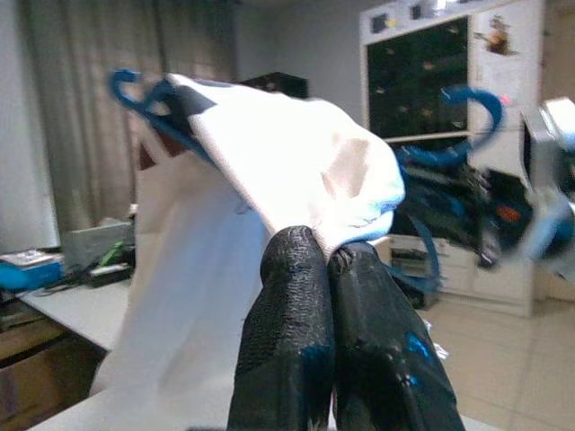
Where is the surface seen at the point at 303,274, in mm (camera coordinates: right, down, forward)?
(2, 11, 69)

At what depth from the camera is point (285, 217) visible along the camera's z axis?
0.339 ft

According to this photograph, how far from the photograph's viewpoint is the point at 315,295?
2.57 inches

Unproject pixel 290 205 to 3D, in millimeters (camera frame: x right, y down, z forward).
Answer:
(0, -3, 111)

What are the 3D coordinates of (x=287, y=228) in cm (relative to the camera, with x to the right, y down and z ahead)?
(-0.1, 0.3, 8.7)

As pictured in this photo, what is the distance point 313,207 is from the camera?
109mm

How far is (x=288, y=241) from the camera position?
8.0 cm

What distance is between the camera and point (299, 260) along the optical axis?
7.3cm

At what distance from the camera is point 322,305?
0.064m

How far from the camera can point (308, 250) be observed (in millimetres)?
78

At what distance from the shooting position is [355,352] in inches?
2.32

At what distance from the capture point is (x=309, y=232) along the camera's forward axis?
0.285 ft
